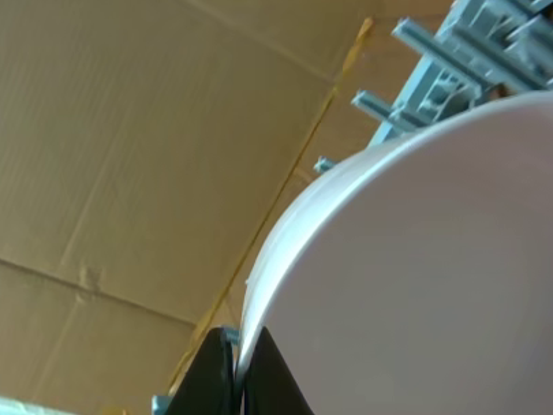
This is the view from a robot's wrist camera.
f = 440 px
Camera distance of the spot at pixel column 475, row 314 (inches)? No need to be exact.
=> It's 5 in away.
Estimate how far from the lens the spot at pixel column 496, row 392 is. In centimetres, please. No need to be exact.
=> 14 cm or so.
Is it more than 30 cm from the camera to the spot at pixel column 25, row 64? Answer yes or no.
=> yes
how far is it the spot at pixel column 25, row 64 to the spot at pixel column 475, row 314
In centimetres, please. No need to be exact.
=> It comes to 51 cm.
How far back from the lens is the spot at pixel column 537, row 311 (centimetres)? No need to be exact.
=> It's about 14 cm away.
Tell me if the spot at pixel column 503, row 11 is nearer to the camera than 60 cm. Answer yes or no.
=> yes
